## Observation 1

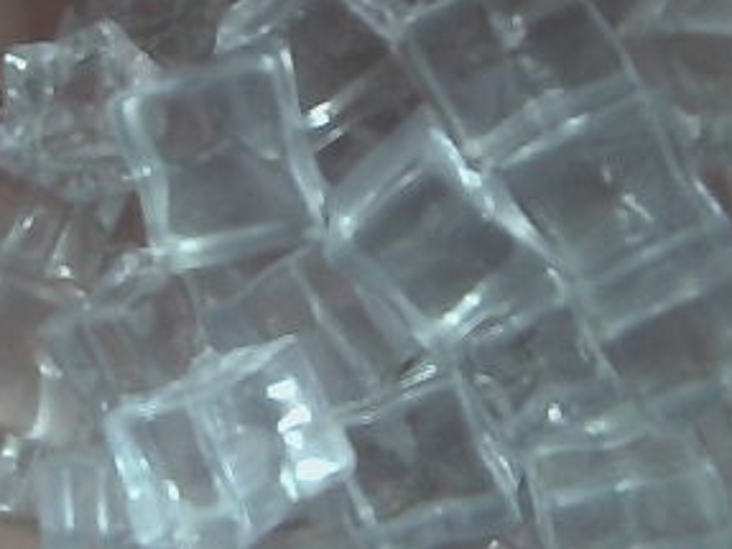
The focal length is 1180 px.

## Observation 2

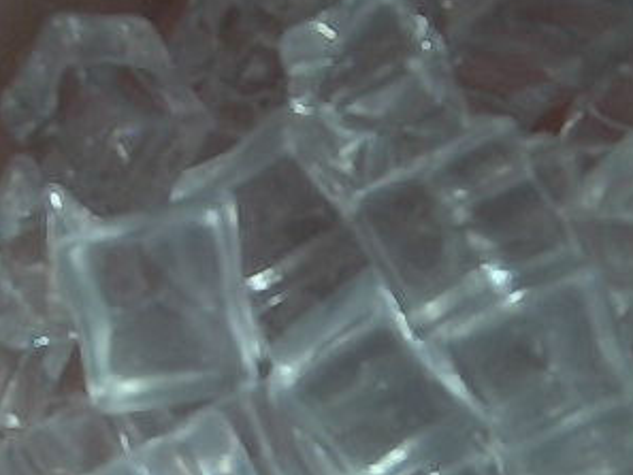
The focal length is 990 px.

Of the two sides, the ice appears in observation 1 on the left.
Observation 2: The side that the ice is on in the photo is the left.
